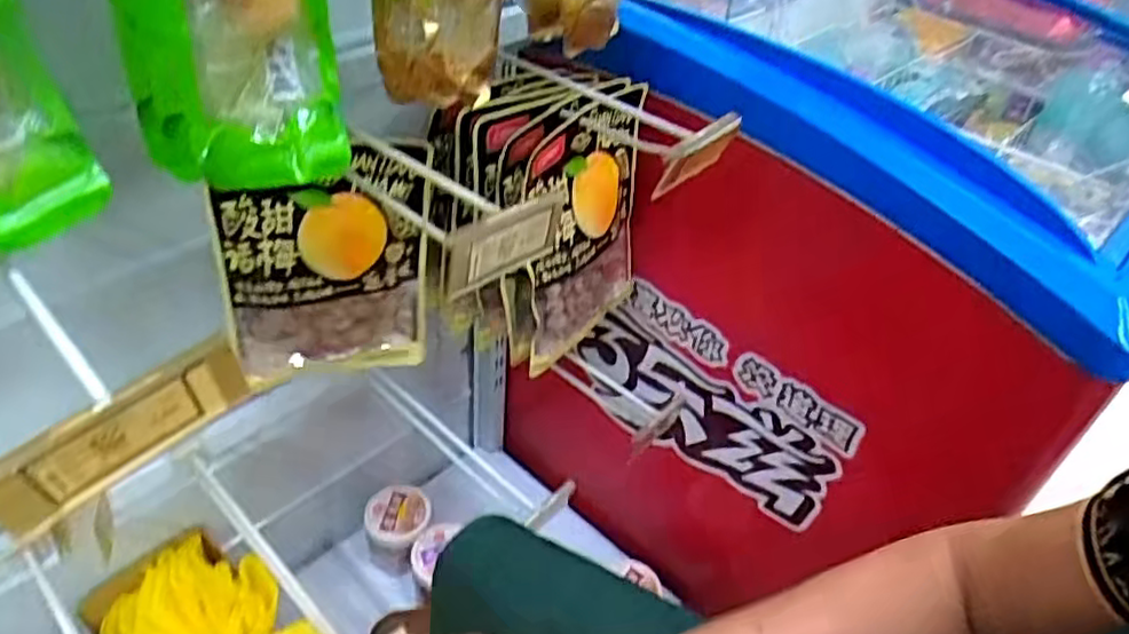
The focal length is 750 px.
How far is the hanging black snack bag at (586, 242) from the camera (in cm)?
70.3
